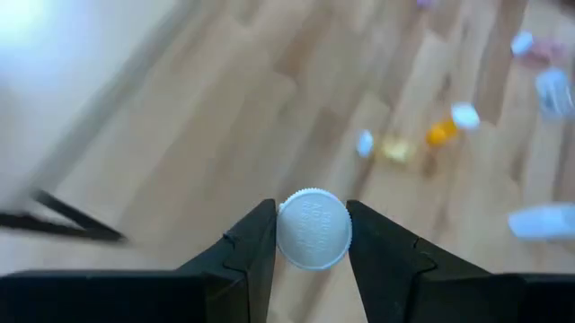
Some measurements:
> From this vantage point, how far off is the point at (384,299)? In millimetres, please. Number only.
73
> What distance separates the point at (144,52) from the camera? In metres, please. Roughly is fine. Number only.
0.36
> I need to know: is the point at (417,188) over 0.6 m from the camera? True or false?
false
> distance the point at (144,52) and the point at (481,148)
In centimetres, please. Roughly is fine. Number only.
45
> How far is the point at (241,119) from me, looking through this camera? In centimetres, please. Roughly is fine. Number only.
35
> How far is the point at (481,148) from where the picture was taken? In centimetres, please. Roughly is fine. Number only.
38
